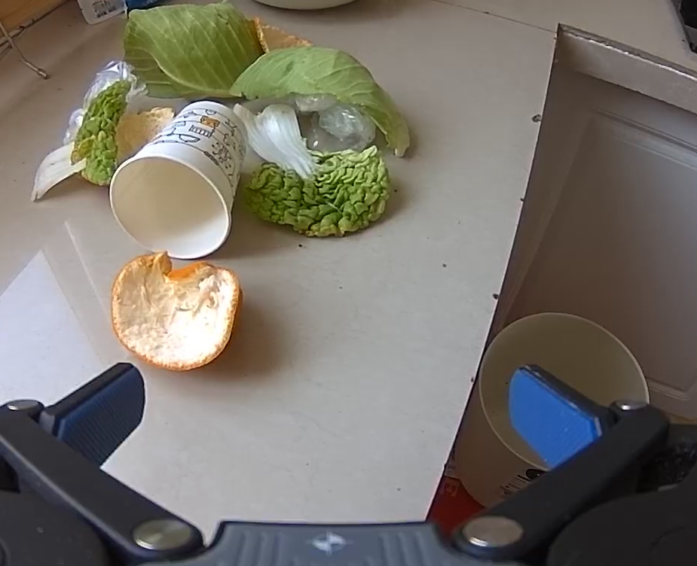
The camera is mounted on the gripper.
1. Range to the spot at pixel <102, 16>? Round it.
It's 52 cm away.
2. Depth to the spot at pixel <9, 446>, please. Round it.
The spot at pixel <9, 446> sits about 7 cm away.
3. how far away is the spot at pixel <393, 534> from the camera in this shot
Round it.
Its depth is about 6 cm.
4. For the spot at pixel <195, 303> and the spot at pixel <7, 1>, which is farther from the camera?
That's the spot at pixel <7, 1>.
